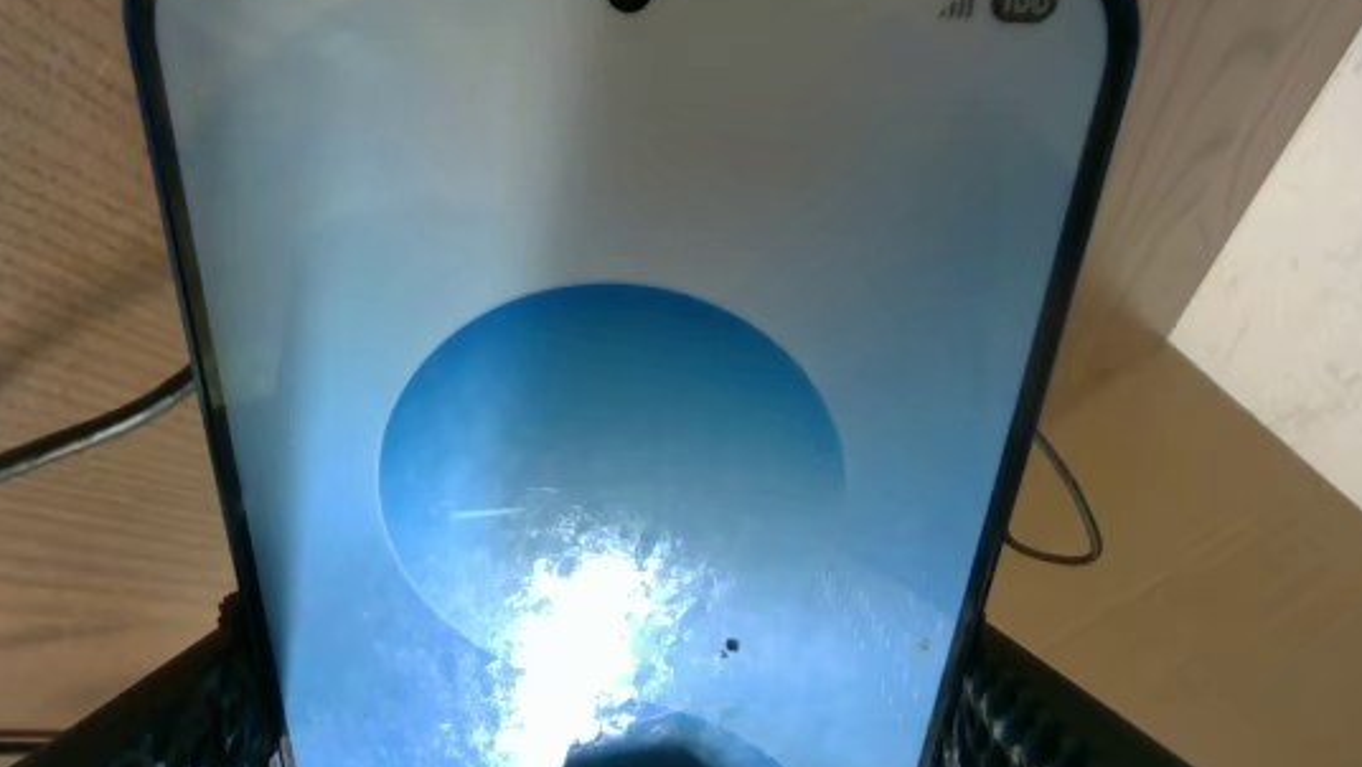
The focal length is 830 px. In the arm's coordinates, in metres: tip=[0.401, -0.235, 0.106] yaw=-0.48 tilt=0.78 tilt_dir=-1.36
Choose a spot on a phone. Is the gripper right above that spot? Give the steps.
Phone: pixel (626, 186)
Where the gripper would land: (605, 671)
Error right in the image ≈ 0.016 m
Error up in the image ≈ 0.049 m
Image right, in the arm's axes = (cos(yaw), sin(yaw)) = (cos(-0.48), sin(-0.48)) = (0.887, -0.462)
Image up, in the arm's axes = (-sin(yaw), cos(yaw)) = (0.462, 0.887)
Move = error right × image right + error up × image up = 0.016 × (0.887, -0.462) + 0.049 × (0.462, 0.887) = (0.037, 0.036) m
Goal = tip + move = (0.401, -0.235) + (0.037, 0.036) = (0.438, -0.199) m
Distance to move = √(0.037² + 0.036²) = 0.052 m
Lined up (within 0.02 m)? 0.052 ≥ 0.02, so no
